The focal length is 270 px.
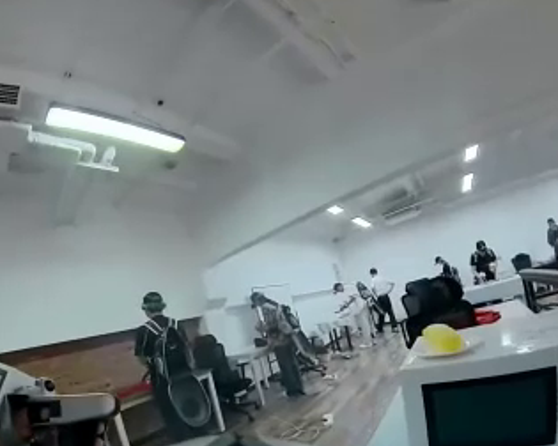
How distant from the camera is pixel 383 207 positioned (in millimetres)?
5978

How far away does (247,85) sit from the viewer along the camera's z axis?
8.839 ft

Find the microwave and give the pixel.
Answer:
(507,409)

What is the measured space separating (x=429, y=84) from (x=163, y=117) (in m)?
2.45

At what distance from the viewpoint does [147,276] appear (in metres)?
3.06

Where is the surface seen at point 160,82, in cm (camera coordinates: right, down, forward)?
(-100.5, -131.2, 226.6)

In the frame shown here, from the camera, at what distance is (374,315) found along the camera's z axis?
5.35 meters

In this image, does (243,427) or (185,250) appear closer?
(243,427)

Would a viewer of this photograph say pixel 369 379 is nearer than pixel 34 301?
No

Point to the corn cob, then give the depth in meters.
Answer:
(443, 337), 0.480 meters

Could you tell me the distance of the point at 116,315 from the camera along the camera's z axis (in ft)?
8.30

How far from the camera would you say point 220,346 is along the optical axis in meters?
3.25

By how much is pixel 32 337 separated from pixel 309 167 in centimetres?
326.2

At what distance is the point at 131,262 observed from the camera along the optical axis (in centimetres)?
297.4

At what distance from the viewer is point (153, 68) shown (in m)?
2.12

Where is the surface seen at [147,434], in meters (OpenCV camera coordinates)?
(-1.491, 2.355, 2.189)

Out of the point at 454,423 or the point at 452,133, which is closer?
the point at 454,423

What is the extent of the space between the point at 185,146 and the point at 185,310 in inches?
80.62

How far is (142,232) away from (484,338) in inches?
141.15
